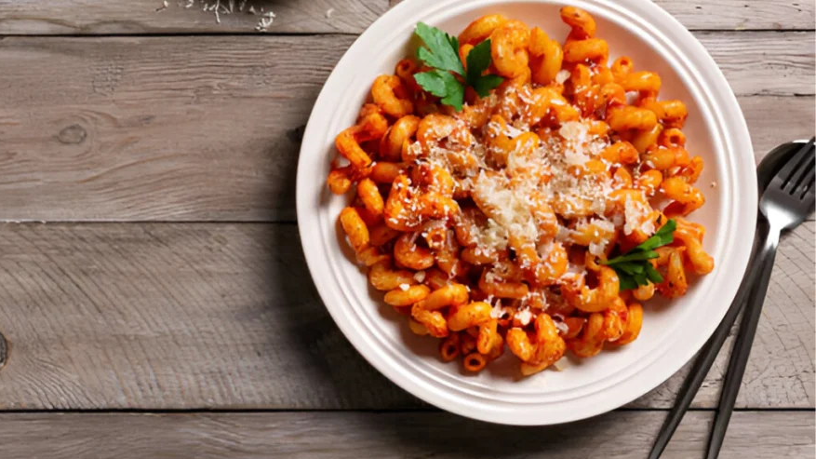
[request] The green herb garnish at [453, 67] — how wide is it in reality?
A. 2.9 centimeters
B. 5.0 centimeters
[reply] B
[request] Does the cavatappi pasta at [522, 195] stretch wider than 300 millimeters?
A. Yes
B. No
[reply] B
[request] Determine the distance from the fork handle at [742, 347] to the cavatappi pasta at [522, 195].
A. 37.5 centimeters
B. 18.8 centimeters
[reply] B
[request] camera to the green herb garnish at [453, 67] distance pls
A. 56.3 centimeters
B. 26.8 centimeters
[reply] A
